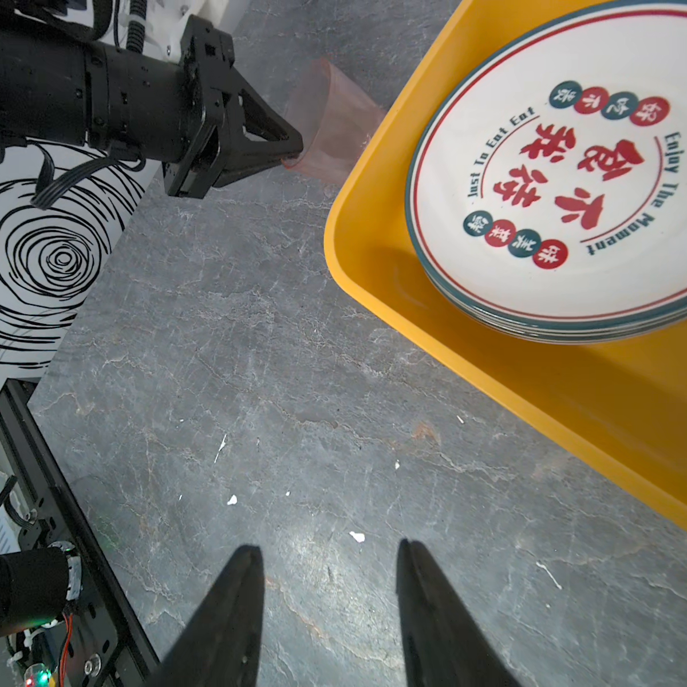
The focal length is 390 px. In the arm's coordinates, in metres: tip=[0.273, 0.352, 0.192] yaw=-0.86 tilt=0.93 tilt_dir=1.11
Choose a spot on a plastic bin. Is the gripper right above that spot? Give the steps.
Plastic bin: pixel (654, 404)
Where the gripper would land: (455, 521)
Gap right in the picture ≈ 0.113 m
Gap up in the picture ≈ 0.056 m
Picture right, in the arm's axes = (cos(yaw), sin(yaw)) = (cos(-0.86), sin(-0.86)) = (0.652, -0.758)
Picture up, in the arm's axes = (-sin(yaw), cos(yaw)) = (0.758, 0.652)
Move = gap right × picture right + gap up × picture up = 0.113 × (0.652, -0.758) + 0.056 × (0.758, 0.652) = (0.116, -0.049) m
New position = tip + move = (0.273, 0.352) + (0.116, -0.049) = (0.389, 0.303) m
Distance to move = √(0.116² + (-0.049)²) = 0.126 m
Lined up (within 0.02 m)? 0.126 ≥ 0.02, so no
